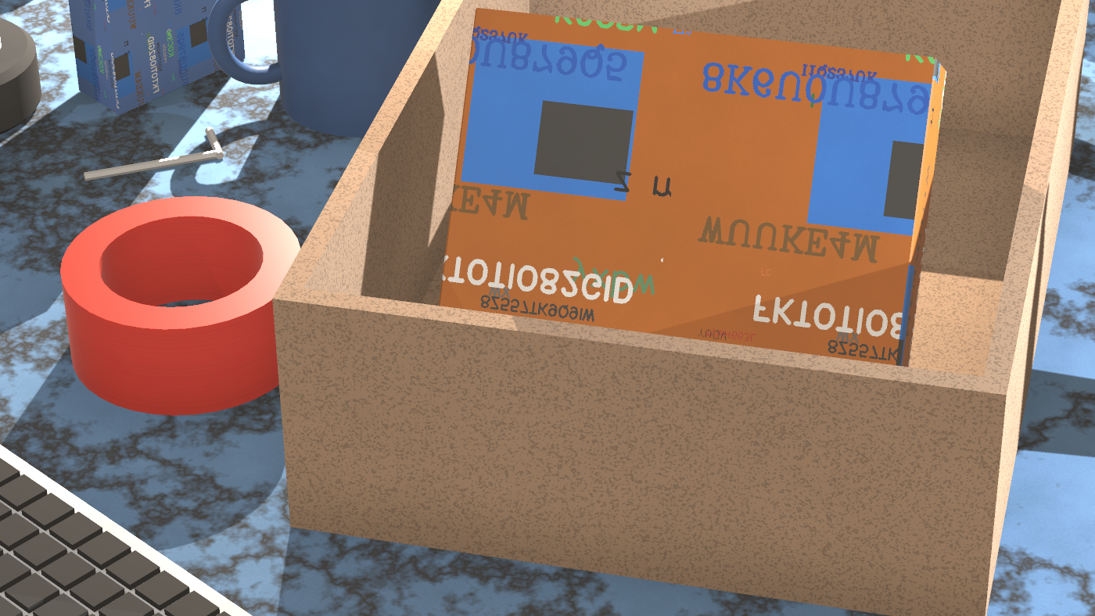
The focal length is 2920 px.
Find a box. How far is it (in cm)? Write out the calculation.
Pixel: (694, 184)
Opposite edges: (458, 153), (927, 213)
Apparent size = sqrt((927 - 458)^2 + (213 - 153)^2) = 473 px
Physical size ≈ 20.6 cm
Depth = focal length * physical size / apparent size = 2920 * 20.6 / 473 = 127.2 cm
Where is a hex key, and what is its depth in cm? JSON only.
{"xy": [163, 162], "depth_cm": 150.8}
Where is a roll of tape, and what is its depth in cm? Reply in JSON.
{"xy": [167, 270], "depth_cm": 139.8}
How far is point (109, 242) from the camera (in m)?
1.365
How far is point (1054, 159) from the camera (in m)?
1.305
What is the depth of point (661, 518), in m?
1.214
